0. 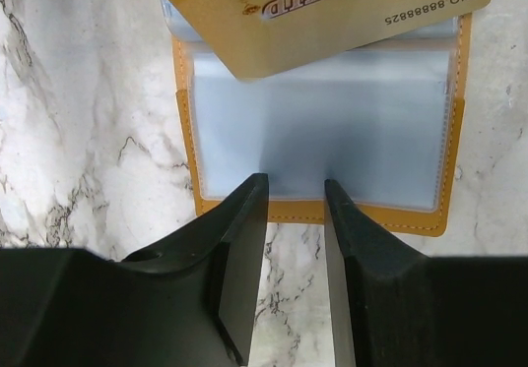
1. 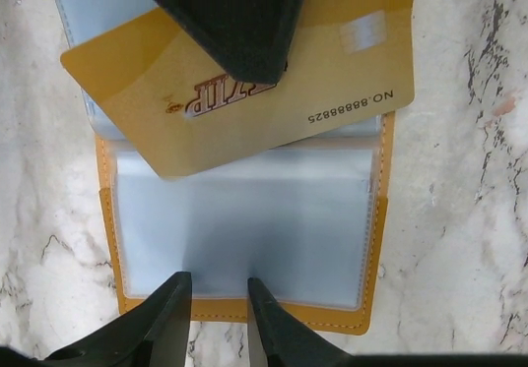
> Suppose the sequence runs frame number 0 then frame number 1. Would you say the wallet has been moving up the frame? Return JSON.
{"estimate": "no"}
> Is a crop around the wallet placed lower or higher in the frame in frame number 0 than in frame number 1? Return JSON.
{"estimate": "higher"}
